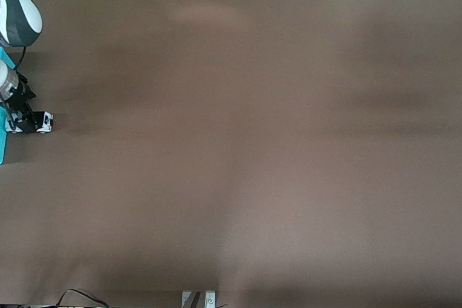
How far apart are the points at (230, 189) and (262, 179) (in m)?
0.088
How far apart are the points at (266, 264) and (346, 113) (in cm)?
46.8
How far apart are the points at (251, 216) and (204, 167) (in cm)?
17.8
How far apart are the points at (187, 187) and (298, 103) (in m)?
0.394
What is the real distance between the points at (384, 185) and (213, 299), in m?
0.534
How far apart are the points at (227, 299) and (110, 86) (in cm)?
65.4
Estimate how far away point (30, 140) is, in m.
1.088
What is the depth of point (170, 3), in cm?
122.0
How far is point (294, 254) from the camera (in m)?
0.995
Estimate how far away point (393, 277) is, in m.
0.976
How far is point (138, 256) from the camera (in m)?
0.994
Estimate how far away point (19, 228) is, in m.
1.014
